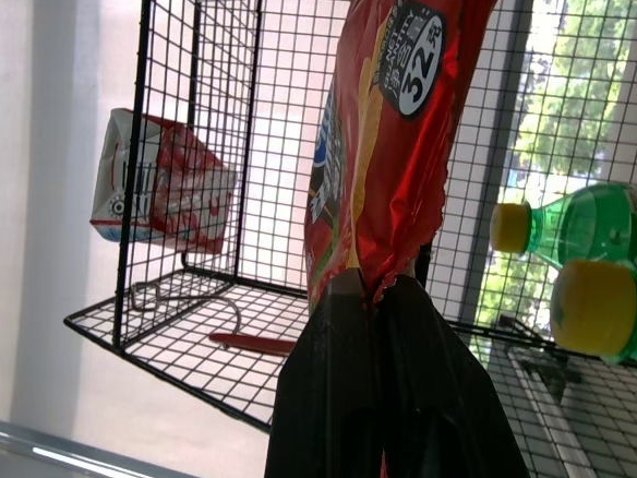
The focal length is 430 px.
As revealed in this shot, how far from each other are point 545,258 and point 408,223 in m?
0.226

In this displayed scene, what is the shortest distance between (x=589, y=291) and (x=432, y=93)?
4.47 inches

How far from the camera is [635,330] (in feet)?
0.466

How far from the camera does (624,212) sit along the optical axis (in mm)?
218

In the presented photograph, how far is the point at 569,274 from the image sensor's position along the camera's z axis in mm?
157

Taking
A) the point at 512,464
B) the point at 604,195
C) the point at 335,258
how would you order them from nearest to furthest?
the point at 512,464 → the point at 335,258 → the point at 604,195

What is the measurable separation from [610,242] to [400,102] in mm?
193

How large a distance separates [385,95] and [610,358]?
131mm

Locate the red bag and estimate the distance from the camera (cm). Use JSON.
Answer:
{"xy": [384, 132], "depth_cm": 8.6}

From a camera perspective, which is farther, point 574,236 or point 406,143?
point 574,236

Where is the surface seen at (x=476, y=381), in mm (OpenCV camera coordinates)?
(25, 23, 67)

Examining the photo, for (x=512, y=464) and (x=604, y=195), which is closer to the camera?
(x=512, y=464)

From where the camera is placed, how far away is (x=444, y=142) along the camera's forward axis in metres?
0.077

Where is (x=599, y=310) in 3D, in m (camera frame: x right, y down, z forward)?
(0.097, 0.025, 0.147)

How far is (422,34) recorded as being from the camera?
8.2cm

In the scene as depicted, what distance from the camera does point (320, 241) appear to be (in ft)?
0.530

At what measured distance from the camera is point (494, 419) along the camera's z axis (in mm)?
62

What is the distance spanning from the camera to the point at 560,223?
249mm
